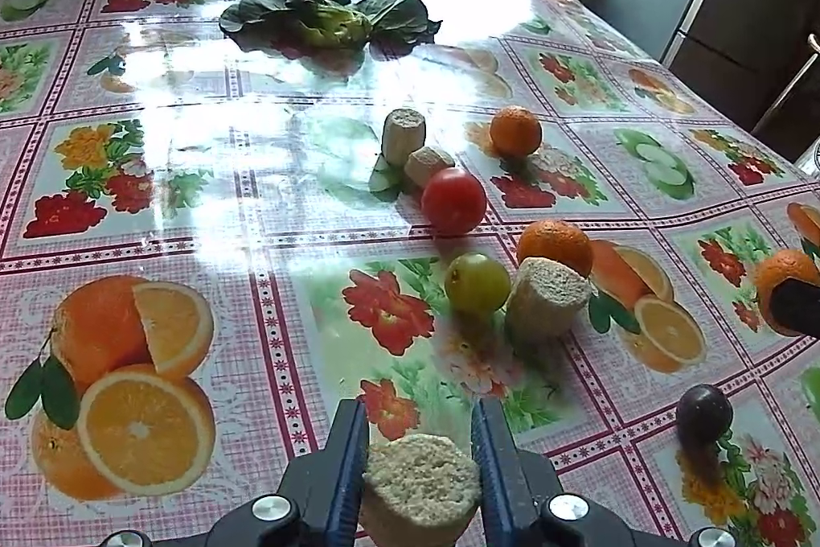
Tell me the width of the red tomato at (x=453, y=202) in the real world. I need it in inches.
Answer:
About 1.2 inches
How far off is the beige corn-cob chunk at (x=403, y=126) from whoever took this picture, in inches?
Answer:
About 10.0 inches
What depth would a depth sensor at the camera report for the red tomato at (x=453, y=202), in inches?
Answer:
About 9.0 inches
